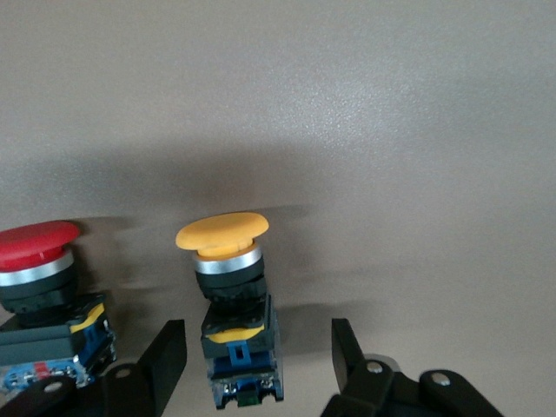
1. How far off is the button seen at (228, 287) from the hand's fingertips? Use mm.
approximately 35mm
